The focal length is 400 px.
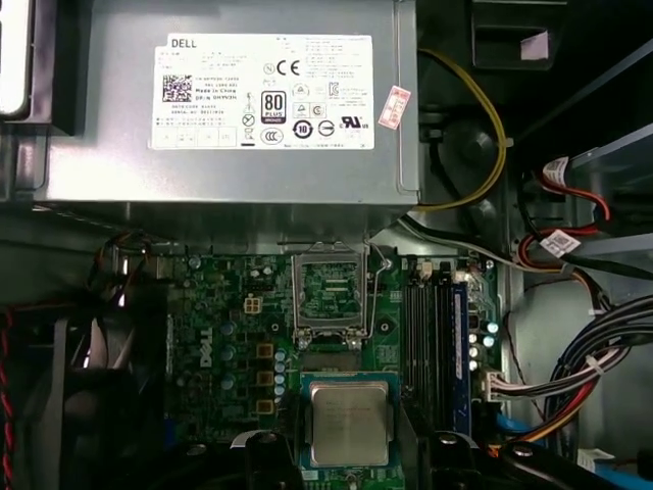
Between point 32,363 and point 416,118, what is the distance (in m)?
0.16

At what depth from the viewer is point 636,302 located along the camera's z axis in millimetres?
219

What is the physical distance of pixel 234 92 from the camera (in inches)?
5.61

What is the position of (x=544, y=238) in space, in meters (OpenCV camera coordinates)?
(0.120, -0.006, 0.222)

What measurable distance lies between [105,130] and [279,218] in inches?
2.88

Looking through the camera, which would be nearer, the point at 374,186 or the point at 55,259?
the point at 374,186

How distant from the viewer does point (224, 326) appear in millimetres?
275

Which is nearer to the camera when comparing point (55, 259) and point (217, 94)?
point (217, 94)

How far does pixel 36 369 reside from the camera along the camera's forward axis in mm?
134

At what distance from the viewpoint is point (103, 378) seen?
0.554 feet

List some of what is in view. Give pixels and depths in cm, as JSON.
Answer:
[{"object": "socket", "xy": [329, 291], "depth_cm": 28.0}, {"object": "power supply", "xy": [236, 153], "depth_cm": 14.1}, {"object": "cpu", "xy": [349, 423], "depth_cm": 15.2}]

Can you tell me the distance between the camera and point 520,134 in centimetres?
28.9

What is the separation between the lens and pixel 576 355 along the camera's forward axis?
9.06 inches

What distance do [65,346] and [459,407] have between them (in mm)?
223

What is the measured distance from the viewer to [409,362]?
273mm

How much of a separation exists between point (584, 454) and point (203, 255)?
0.27 metres

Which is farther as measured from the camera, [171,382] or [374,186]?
[171,382]

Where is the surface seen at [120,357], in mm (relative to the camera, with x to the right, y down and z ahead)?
(-102, 53, 198)
